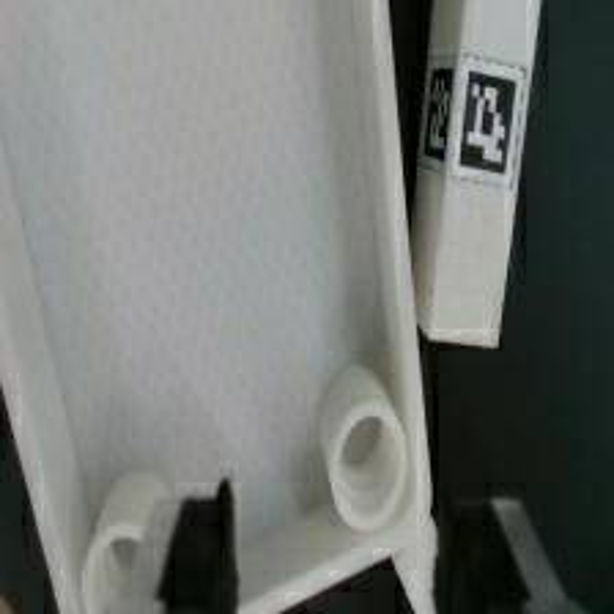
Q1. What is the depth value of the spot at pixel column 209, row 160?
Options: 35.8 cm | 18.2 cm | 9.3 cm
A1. 18.2 cm

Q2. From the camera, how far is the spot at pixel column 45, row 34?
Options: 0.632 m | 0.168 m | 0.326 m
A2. 0.168 m

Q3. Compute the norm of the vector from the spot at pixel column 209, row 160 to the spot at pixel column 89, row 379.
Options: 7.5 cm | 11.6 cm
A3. 7.5 cm

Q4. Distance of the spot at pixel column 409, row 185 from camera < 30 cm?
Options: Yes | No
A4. Yes

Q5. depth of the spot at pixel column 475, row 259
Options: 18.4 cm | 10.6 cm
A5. 18.4 cm

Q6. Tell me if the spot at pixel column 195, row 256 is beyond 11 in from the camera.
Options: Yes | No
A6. No

